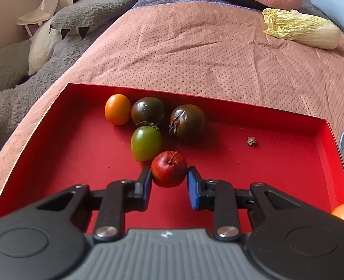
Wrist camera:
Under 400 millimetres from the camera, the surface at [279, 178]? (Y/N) Y
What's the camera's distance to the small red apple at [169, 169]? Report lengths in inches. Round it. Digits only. 6
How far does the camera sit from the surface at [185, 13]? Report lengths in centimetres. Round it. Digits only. 39
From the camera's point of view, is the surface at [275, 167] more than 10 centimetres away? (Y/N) Y
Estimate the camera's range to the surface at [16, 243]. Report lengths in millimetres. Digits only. 47
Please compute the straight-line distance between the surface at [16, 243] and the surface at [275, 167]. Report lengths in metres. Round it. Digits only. 0.23
